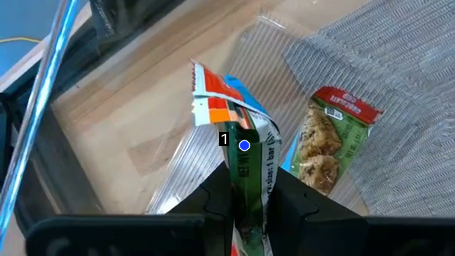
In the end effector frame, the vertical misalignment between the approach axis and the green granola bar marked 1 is 1.1 inches up.
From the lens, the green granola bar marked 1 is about 2.6 inches away.
